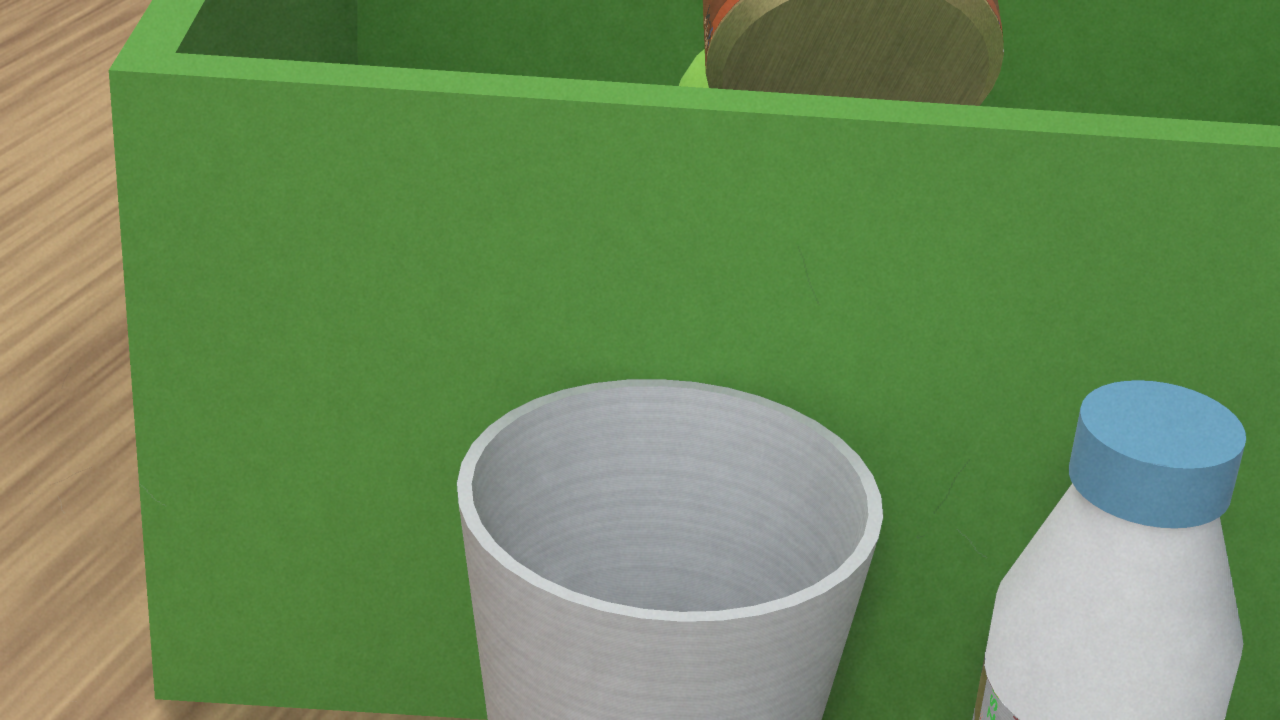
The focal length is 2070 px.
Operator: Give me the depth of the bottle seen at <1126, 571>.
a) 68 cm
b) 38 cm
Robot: b)
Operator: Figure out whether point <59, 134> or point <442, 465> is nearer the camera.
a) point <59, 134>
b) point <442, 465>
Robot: b)
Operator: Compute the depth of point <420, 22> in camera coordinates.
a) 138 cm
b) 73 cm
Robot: b)
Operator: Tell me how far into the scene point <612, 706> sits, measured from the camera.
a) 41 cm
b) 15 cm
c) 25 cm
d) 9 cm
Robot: a)
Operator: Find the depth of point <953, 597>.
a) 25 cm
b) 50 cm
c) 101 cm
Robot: b)
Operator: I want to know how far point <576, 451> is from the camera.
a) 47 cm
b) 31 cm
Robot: a)
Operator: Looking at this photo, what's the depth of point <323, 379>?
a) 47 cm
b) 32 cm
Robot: a)
